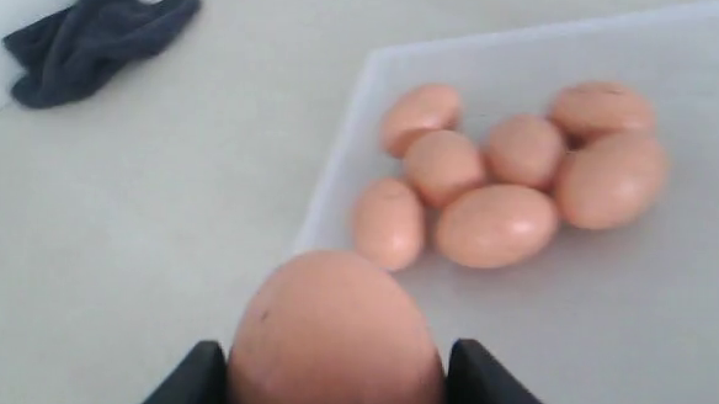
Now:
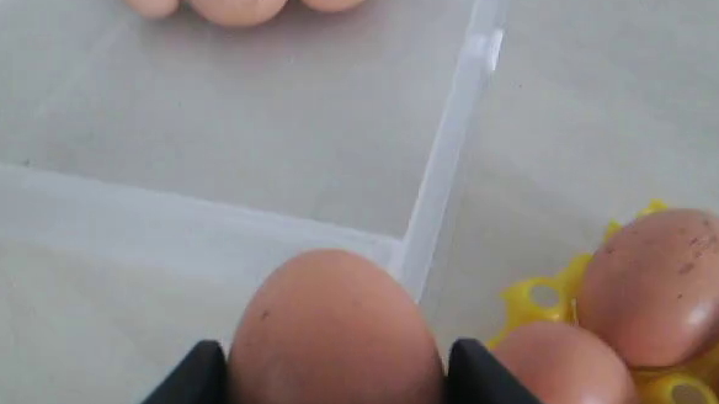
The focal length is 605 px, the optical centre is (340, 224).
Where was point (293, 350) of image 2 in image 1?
moved
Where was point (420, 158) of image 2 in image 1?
out of view
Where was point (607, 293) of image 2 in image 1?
out of view
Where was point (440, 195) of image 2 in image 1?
out of view
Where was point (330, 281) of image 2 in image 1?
moved
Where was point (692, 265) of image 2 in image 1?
out of view
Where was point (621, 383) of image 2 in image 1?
out of view
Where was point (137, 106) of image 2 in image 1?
hidden
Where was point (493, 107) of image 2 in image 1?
out of view
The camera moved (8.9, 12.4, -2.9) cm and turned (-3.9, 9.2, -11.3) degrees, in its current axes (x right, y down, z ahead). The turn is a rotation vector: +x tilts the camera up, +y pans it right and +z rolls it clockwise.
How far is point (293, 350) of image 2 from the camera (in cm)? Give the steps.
In image 1: it moved, so can't triangulate
Estimated depth ≈ 10.6 cm
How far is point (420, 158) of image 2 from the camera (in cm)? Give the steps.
In image 1: out of view, so can't triangulate
Estimated depth ≈ 30.5 cm
